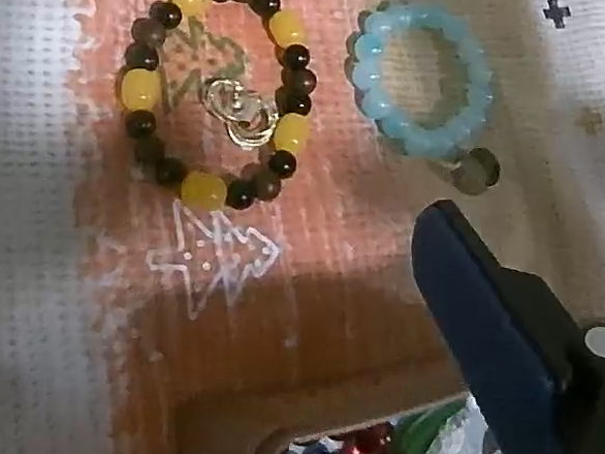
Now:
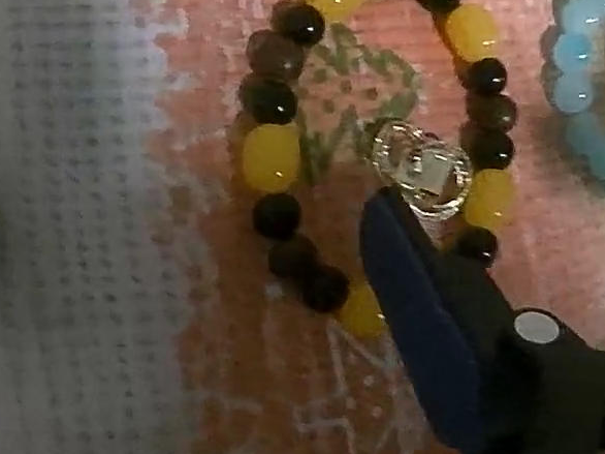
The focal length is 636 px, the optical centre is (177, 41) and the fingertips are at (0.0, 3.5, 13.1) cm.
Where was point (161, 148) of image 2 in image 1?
[73, 80]
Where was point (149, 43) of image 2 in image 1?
[70, 18]
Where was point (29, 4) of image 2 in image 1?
out of view
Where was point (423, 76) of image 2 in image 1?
[250, 55]
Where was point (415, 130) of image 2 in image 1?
[239, 85]
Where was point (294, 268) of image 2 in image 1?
[150, 158]
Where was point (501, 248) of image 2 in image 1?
[300, 168]
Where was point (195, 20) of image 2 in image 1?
[100, 7]
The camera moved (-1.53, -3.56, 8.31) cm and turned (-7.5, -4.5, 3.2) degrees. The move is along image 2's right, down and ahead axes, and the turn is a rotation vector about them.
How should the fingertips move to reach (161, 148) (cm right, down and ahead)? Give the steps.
In image 1: (73, 80)
Lens distortion: small
With the camera's turn undone = (73, 80) rotated by (7.5, 4.5, -3.2) degrees = (124, 1)
Shift in y = 1 − 148 = -147 px
Pixels from centre = 1 − 41 = -40 px
Depth = (focal length × move down − pixels from centre × move ahead) / shift = (636 × (-3.56) − (-40) × 8.31) / (-147) = (-2264.16 − (-332.4)) / (-147) = -1931.76 / (-147) = 13.1 cm
Right of the camera = (x − centre x) × depth / focal length = (161 − 177) × 13.1 / 636 = -0.3 cm
Down from the camera = (y − centre y) × depth / focal length = (148 − 41) × 13.1 / 636 = 2.2 cm
From the fingertips = (right, down, depth) − fingertips = (-0.3, 2.2, 13.1) − (0.0, 3.5, 13.1) = (-0.3, -1.3, 0.0) cm
Between the fingers? maybe
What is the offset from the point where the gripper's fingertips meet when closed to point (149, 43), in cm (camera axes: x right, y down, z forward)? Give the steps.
In image 1: (70, 18)
Lens distortion: small
With the camera's turn undone = (70, 18) rotated by (7.5, 4.5, -3.2) degrees = (116, -61)
Shift in y = -61 − 43 = -104 px
Pixels from centre = -61 − 41 = -102 px
Depth = (focal length × move down − pixels from centre × move ahead) / shift = (636 × (-3.56) − (-102) × 8.31) / (-104) = (-2264.16 − (-847.62)) / (-104) = -1416.54 / (-104) = 13.6 cm
Right of the camera = (x − centre x) × depth / focal length = (149 − 177) × 13.6 / 636 = -0.6 cm
Down from the camera = (y − centre y) × depth / focal length = (43 − 41) × 13.6 / 636 = 0.0 cm
From the fingertips = (right, down, depth) − fingertips = (-0.6, 0.0, 13.6) − (0.0, 3.5, 13.1) = (-0.6, -3.5, 0.5) cm
Between the fingers? no
